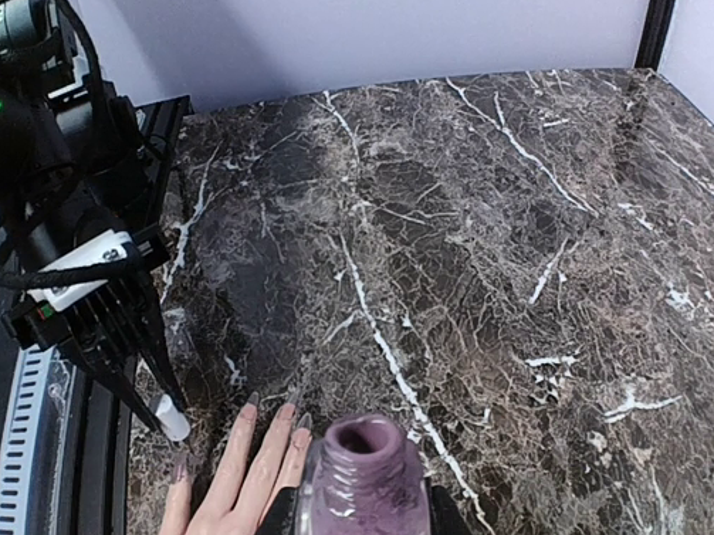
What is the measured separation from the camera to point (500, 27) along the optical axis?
2.038 feet

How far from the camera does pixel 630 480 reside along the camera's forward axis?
0.893 feet

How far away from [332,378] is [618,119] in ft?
1.563

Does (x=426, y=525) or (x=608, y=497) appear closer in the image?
(x=426, y=525)

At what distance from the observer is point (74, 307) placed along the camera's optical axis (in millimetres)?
164

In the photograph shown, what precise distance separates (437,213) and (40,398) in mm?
390

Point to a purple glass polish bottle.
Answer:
(362,515)

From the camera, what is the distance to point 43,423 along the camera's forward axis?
32.3cm

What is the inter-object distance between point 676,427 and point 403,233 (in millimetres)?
280

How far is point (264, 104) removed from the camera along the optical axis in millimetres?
597

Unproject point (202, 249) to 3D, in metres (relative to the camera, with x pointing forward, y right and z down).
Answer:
(0.436, -0.143, -0.017)

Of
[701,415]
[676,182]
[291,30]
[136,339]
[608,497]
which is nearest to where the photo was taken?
[136,339]

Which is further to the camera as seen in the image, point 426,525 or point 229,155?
point 229,155

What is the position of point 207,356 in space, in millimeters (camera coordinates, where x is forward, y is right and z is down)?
(363, -116, 70)

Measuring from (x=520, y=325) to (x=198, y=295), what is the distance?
26.6 cm

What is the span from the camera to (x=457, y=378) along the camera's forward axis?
33.7 cm

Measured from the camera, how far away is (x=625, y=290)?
0.372 m

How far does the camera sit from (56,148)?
0.228 m
